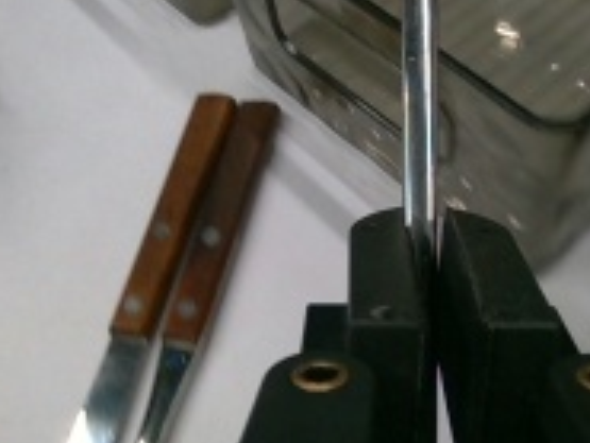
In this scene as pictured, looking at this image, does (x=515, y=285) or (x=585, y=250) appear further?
(x=585, y=250)

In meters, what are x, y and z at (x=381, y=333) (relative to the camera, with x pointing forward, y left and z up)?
(0.073, -0.009, -0.012)

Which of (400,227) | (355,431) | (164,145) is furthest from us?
(164,145)

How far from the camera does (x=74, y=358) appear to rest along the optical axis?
23.1cm

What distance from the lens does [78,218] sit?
0.863 ft

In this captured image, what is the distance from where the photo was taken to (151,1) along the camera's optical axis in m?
0.325

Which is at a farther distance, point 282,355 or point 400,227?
point 282,355

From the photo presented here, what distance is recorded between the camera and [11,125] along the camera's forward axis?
0.297m

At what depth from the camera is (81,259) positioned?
252 millimetres

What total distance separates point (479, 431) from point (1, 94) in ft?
0.943

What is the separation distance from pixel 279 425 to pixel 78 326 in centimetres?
18.9

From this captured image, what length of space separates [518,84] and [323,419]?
0.727 feet

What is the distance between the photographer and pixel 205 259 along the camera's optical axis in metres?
0.229

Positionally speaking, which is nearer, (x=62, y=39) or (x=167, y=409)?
(x=167, y=409)

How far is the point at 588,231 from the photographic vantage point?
0.217m

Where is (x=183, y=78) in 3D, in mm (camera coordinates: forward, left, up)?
(292, 46, 60)

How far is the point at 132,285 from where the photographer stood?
229 mm

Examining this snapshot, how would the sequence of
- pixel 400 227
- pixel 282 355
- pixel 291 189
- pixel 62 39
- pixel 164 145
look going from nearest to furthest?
pixel 400 227 < pixel 282 355 < pixel 291 189 < pixel 164 145 < pixel 62 39

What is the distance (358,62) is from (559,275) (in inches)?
3.62

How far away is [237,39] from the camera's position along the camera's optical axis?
0.299m

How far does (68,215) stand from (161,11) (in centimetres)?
11.1

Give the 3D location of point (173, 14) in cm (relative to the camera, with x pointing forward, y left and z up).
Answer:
(31.7, 5.4, 9.4)

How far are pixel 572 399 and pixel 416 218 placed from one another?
38mm
